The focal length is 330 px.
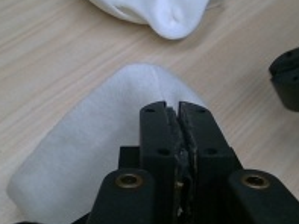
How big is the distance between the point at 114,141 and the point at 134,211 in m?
0.066

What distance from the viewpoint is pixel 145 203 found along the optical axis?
0.214 ft

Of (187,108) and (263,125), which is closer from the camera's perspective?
(187,108)

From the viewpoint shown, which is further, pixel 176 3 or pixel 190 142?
pixel 176 3

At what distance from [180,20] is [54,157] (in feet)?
0.409

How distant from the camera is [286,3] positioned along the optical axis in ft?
0.832

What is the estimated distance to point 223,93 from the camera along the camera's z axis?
198 mm

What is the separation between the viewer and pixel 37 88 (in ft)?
0.595

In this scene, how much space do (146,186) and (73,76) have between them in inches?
5.17

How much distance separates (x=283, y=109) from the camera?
0.197 m

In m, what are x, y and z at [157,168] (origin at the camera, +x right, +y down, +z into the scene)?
(0.002, 0.014, 0.080)

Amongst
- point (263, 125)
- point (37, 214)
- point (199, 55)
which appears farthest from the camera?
point (199, 55)

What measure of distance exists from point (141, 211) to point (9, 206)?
0.101 metres

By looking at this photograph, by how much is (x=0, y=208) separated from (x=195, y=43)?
0.491ft

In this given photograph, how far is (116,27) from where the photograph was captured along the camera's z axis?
0.215 m

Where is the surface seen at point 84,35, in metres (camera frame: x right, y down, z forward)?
(-0.041, -0.048, 0.207)

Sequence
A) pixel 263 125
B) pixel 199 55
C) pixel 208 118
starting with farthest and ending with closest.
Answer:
pixel 199 55 → pixel 263 125 → pixel 208 118

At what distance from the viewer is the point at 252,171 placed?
0.076 metres

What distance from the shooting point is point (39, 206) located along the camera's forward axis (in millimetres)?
130

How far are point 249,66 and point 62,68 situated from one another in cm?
11.7

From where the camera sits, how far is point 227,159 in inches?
3.14

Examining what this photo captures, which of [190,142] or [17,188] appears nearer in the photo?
[190,142]

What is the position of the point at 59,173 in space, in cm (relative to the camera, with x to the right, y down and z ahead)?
(-3.6, 2.5, 13.2)
